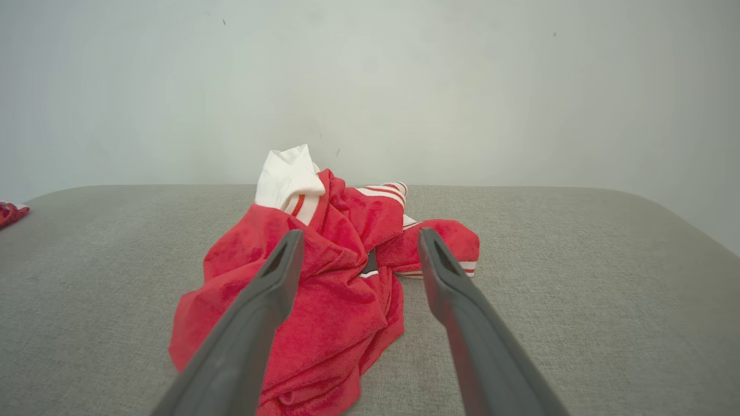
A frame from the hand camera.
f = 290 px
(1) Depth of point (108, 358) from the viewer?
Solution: approximately 18.8 centimeters
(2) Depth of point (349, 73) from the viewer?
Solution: approximately 54.5 centimeters
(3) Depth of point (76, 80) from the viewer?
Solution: approximately 61.0 centimeters
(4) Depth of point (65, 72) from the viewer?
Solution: approximately 60.5 centimeters
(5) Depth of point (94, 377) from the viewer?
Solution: approximately 17.7 centimeters
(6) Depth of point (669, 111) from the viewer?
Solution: approximately 49.3 centimeters
